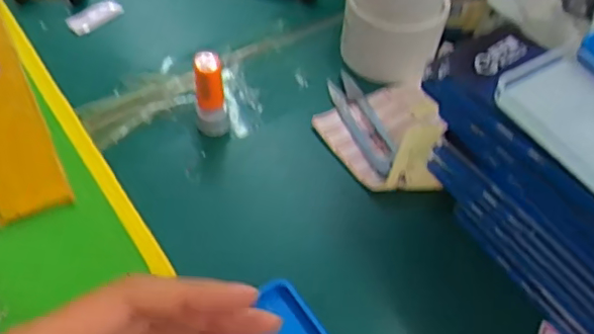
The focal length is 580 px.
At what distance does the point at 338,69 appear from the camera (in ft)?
1.482

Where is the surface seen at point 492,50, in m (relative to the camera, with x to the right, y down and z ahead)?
(0.101, -0.060, 0.299)

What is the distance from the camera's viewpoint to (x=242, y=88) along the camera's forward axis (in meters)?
0.437

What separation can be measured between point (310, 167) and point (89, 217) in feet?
0.493

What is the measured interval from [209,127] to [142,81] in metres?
0.071

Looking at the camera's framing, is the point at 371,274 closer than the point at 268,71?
Yes

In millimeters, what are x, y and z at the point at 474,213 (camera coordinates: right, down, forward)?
(106, 27, 345)

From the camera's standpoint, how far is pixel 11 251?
317mm

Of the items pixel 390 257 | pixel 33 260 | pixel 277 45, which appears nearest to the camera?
pixel 33 260

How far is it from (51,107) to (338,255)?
0.709 feet

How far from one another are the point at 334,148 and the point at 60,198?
18.1 centimetres

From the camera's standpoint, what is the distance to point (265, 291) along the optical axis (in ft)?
1.088

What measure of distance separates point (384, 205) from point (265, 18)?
0.685 feet

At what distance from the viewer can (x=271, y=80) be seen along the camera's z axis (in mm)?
446

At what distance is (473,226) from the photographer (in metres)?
0.351

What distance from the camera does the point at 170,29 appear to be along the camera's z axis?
1.592 ft

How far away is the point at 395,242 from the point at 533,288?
0.281ft

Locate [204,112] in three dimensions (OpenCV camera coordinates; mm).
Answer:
(-64, -37, 399)

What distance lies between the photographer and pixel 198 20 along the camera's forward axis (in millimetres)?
492

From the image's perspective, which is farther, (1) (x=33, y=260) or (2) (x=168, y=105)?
(2) (x=168, y=105)

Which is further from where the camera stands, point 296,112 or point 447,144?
point 296,112

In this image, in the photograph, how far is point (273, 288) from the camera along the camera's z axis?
332mm

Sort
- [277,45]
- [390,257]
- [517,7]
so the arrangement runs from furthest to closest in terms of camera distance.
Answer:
[277,45]
[517,7]
[390,257]
